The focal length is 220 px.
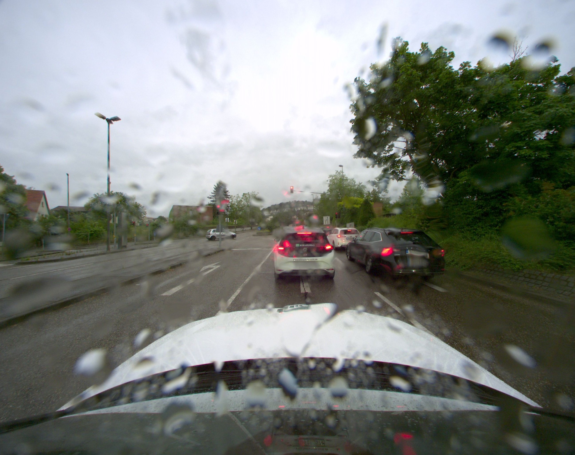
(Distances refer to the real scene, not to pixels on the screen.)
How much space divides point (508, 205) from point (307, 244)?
7.36 meters

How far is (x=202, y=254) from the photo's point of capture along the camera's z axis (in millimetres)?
11645

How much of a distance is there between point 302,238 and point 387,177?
11608 mm

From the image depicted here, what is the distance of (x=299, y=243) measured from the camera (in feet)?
19.3

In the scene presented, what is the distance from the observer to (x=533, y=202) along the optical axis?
6.80 metres

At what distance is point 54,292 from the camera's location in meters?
4.77

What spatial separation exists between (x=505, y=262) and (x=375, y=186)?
35.2ft

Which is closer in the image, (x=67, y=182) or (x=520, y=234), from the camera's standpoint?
(x=520, y=234)

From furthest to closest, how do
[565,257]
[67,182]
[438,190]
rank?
[67,182]
[438,190]
[565,257]

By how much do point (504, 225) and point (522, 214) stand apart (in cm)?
124

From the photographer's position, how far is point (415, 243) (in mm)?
5398

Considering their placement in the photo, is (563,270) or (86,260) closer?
(563,270)

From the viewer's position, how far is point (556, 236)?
6160 mm

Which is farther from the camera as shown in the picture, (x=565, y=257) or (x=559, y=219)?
(x=559, y=219)

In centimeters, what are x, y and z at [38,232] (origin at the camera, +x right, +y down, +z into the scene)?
(-3775, 87, 3211)

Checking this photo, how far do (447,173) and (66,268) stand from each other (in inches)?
703

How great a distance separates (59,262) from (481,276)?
722 inches

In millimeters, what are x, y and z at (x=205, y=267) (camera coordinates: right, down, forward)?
(-3316, 1586, 8330)

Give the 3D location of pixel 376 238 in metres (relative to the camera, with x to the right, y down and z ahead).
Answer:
(2.37, 0.35, 6.04)

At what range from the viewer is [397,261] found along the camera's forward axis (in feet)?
18.0

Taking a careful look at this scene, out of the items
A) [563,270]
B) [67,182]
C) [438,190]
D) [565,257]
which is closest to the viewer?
[563,270]

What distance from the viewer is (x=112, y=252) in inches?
602

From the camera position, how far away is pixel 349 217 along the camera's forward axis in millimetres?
29198
